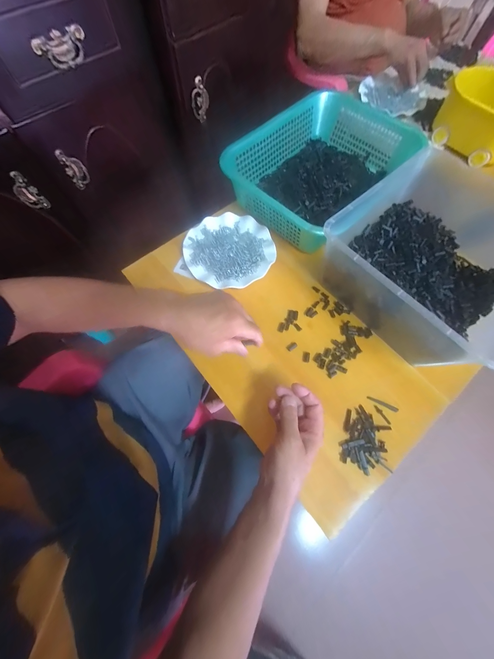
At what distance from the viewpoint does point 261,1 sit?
532 millimetres

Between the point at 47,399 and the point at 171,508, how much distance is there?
27.6 cm

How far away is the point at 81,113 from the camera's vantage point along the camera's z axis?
0.49 meters

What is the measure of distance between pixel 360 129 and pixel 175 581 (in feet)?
3.25

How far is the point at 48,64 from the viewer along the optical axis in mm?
417

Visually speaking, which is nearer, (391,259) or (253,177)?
(391,259)

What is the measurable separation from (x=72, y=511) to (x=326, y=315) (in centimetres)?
45.4

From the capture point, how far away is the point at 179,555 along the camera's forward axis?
1.286 feet

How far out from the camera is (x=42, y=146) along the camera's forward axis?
49.4 cm

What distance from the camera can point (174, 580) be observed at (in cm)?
37.6

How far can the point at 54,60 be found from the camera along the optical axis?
41.5cm

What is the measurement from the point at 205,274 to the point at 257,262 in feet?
0.36

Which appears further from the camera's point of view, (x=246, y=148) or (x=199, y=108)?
(x=199, y=108)

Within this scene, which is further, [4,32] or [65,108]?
[65,108]

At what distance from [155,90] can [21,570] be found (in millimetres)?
803

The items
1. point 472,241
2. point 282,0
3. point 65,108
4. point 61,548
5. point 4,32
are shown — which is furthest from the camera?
point 472,241

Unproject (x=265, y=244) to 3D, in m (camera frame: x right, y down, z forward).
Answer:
(0.040, -0.180, 0.509)

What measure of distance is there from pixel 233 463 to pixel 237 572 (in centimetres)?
19.4

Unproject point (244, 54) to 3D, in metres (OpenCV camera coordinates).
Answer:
(-0.006, -0.675, 0.589)

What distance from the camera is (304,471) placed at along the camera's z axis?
287 mm

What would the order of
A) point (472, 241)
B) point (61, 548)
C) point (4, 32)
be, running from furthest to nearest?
point (472, 241)
point (4, 32)
point (61, 548)

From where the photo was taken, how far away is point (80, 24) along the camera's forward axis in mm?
411

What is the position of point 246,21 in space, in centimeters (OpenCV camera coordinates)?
(-0.1, -69.6, 54.2)
